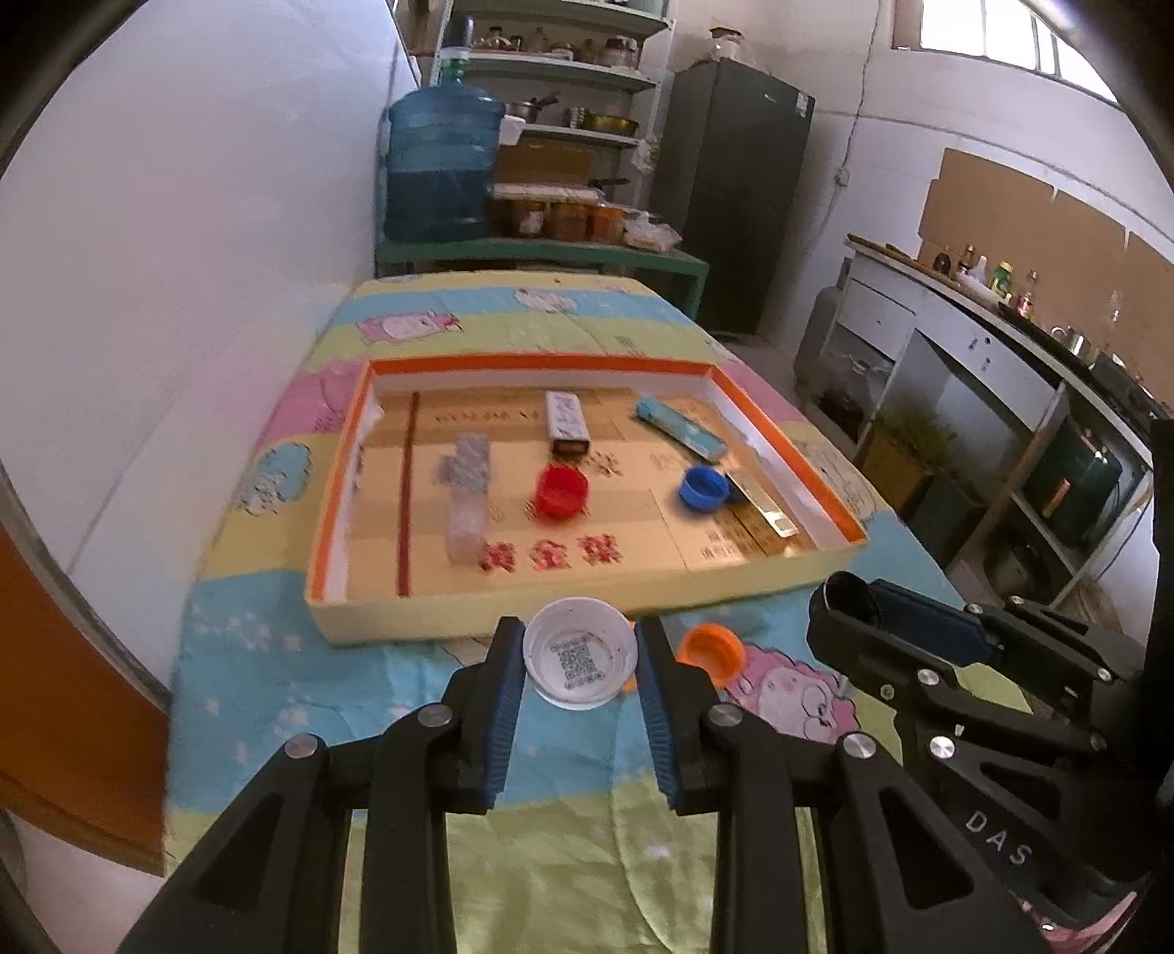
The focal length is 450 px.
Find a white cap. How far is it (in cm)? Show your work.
Position in the image: (577, 643)
Opposite edges: (579, 597), (579, 709)
Size in the image = 709 - 597 = 112 px
Real size: about 3.1 cm
Depth = focal length * real size / size in the image = 450 * 3.1 / 112 = 12.5 cm
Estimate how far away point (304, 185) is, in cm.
31.5
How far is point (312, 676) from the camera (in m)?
0.16
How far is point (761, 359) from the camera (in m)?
2.03
